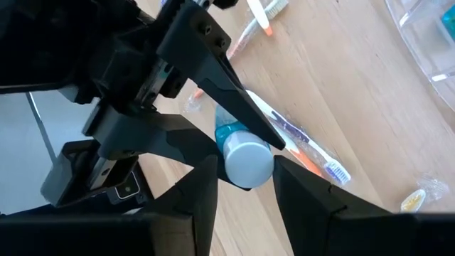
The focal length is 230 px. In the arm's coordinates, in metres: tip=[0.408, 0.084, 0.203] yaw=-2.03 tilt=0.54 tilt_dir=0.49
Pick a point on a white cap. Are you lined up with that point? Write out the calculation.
White cap: at (247, 165)
Going straight down, the gripper lands at: (248, 165)
Offset right in the picture: about 0.000 m
Offset up in the picture: about 0.001 m
Picture right, in the arm's axes = (cos(yaw), sin(yaw)) = (cos(-2.03), sin(-2.03)) = (-0.443, -0.896)
Picture up, in the arm's axes = (-sin(yaw), cos(yaw)) = (0.896, -0.443)
Move = offset right * picture right + offset up * picture up = 0.000 * (-0.443, -0.896) + 0.001 * (0.896, -0.443) = (0.001, 0.000) m
Goal = tip + move = (0.408, 0.084) + (0.001, 0.000) = (0.409, 0.084) m
Length of the move = sqrt(0.001^2 + 0.000^2) = 0.001 m
Lined up (within 0.02 m)? 0.001 < 0.02, so yes
